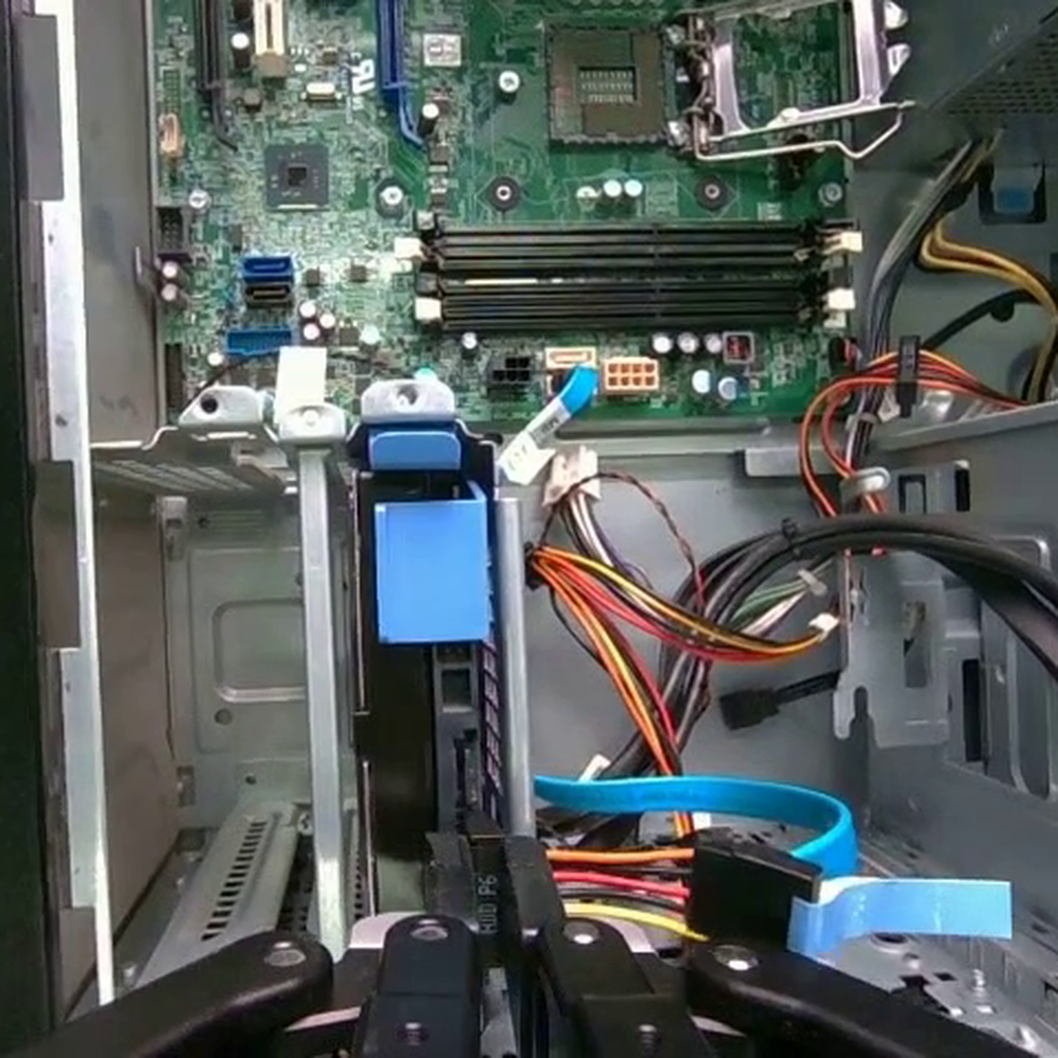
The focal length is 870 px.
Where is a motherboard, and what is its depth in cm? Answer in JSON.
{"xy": [457, 188], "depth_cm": 30.1}
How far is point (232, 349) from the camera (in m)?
0.293
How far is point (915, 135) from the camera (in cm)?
29.6
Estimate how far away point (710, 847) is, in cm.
11.9
